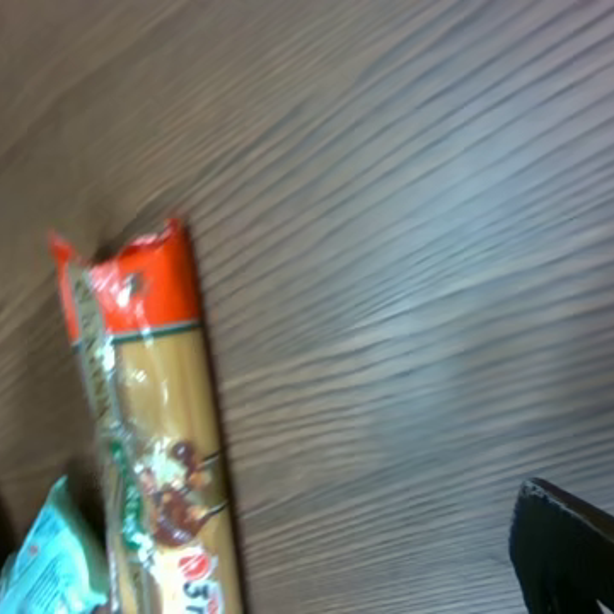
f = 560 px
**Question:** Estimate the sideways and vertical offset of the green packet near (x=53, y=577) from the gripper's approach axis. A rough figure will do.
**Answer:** Left 0.13 m / down 0.25 m.

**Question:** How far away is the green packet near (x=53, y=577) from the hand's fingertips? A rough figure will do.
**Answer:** Approximately 0.34 m.

